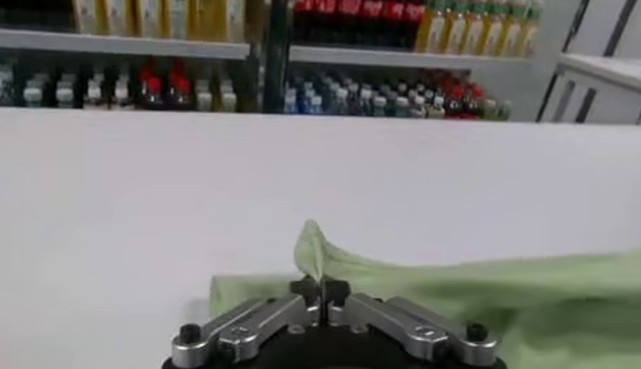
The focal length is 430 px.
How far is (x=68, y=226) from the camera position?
11.54 inches

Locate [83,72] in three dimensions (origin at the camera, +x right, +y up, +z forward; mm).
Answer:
(-703, 329, 1228)

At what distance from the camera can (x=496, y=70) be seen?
1472 mm

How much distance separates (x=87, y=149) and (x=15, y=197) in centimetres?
9.1

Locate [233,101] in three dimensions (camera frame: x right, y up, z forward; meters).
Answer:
(-0.250, 0.237, 1.228)

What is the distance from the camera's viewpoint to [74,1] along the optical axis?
0.999 metres

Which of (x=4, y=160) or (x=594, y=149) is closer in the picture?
(x=4, y=160)

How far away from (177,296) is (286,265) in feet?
0.248

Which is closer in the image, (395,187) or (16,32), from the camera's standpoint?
(395,187)

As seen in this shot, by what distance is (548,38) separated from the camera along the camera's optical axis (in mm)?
1479

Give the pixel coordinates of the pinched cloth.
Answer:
(316, 251)

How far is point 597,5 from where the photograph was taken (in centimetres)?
220.4

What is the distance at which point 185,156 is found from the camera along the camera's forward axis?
0.408 meters

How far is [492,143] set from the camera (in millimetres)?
567

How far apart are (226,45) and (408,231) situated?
0.928m

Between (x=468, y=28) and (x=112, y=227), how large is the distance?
4.469ft

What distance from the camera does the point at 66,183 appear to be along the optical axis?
1.109ft
